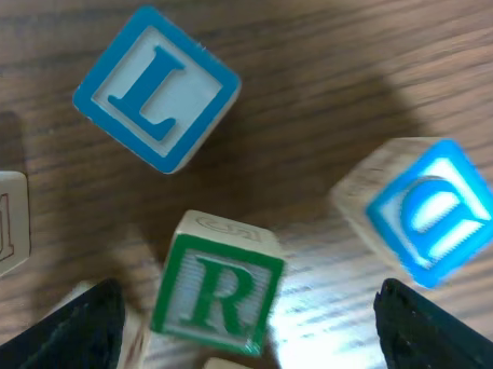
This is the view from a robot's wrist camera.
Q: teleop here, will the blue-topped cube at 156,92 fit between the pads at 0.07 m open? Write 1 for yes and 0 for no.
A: 1
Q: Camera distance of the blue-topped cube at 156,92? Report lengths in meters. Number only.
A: 0.084
